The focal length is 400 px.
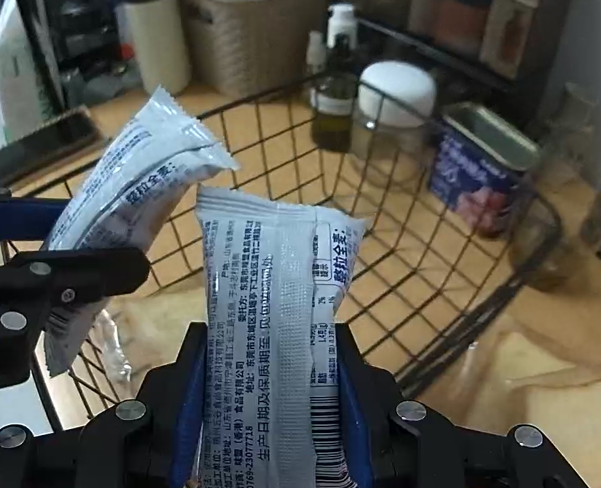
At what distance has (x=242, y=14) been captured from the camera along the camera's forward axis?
1.234 feet

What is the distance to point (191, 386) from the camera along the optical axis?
0.088 m

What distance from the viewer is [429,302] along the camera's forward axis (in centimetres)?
30.3

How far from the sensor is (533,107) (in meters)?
0.394

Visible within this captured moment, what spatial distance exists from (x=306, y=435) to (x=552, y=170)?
252 mm

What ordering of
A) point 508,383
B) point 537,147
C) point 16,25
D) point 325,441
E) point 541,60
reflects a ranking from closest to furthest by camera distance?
point 325,441 < point 508,383 < point 537,147 < point 541,60 < point 16,25

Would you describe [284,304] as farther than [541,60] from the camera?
No

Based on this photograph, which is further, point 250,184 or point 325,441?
point 250,184

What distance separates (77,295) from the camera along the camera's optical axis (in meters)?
0.117

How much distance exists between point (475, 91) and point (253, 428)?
37.0cm

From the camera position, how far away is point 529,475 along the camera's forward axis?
0.059m

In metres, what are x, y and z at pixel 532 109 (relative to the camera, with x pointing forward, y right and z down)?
(0.392, 0.270, -0.148)

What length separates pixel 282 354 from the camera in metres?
0.102

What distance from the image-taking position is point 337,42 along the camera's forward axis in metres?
0.359

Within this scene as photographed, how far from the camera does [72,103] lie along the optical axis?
0.541 metres

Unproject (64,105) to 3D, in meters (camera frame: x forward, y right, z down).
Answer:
(0.485, -0.335, -0.197)

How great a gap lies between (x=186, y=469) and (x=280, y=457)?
2.6 centimetres

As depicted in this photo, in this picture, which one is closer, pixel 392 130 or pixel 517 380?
pixel 517 380

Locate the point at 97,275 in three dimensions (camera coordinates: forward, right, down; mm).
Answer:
(124, -68, 11)

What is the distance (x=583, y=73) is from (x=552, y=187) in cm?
24.4

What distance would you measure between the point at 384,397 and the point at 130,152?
119 millimetres

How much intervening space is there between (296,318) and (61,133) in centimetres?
44.9

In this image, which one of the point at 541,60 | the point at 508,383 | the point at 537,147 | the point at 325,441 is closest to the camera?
the point at 325,441
